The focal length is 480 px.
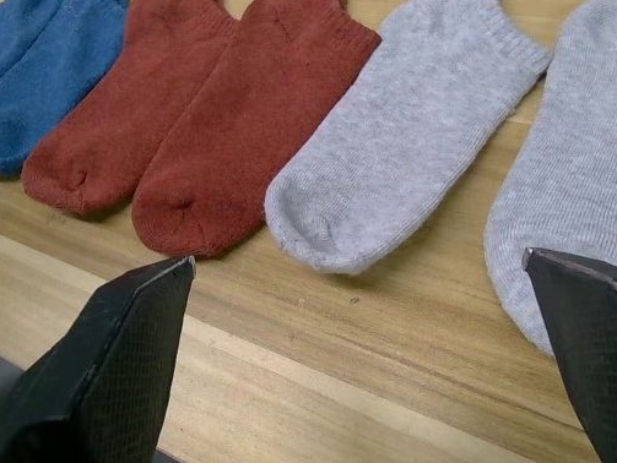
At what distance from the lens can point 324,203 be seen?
0.692 feet

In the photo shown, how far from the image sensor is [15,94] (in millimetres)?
319

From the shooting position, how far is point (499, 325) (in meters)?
0.177

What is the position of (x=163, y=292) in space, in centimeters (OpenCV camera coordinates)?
(-2.5, 1.0, 8.4)

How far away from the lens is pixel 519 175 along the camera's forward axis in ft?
0.629

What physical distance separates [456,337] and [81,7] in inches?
13.24

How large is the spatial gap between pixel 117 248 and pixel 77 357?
0.646 ft

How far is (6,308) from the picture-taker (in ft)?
0.832

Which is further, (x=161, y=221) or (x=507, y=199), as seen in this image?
(x=161, y=221)

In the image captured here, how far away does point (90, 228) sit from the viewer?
0.260m

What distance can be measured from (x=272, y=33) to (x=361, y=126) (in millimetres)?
90

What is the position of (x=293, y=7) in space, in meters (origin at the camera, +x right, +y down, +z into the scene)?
(-0.008, -0.129, 0.274)

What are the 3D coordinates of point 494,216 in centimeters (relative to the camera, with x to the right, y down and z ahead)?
(7.3, -0.6, 18.7)

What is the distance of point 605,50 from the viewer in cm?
21.0

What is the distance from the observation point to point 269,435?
18.5 cm

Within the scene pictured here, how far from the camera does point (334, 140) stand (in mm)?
225

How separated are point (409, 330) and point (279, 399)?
0.188ft

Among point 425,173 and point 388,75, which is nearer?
point 425,173

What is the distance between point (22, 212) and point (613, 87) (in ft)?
1.019

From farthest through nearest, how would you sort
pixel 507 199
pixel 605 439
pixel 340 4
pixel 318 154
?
pixel 340 4
pixel 318 154
pixel 507 199
pixel 605 439

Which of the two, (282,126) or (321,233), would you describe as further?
(282,126)

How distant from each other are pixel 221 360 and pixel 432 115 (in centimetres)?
14.3

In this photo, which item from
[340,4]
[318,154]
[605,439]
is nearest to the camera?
[605,439]
